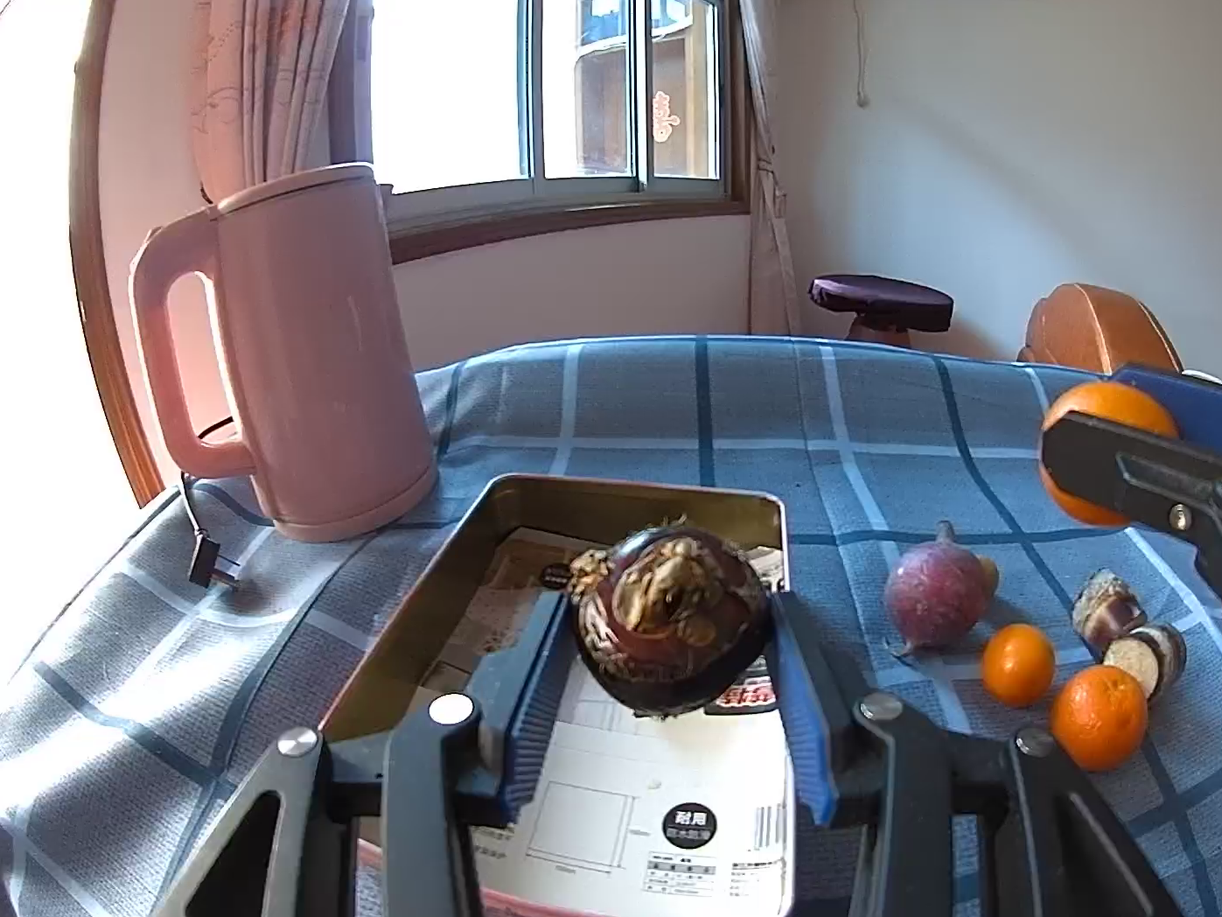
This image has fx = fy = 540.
In image coordinates where x increases rightward, what sign, negative or positive, does the horizontal displacement from the tangerine at (x=1121, y=403) to the dark wrinkled fruit at (x=670, y=608) have? Answer: negative
In a camera frame with z pointing forward, is the z-offset from the tangerine at (x=1121, y=403) to the pink kettle negative or positive? Answer: positive
Suppose the picture is spun 180°: on which side of the purple fruit at (x=942, y=584) does the pink kettle land, left or right? Answer: right
Suppose the tangerine at (x=1121, y=403) is rotated so it points at the dark wrinkled fruit at (x=670, y=608). Does it then point right or left in the camera's view? Answer: left
Would pushing the pink kettle toward the purple fruit at (x=942, y=584) send it rightward in this image? Answer: yes
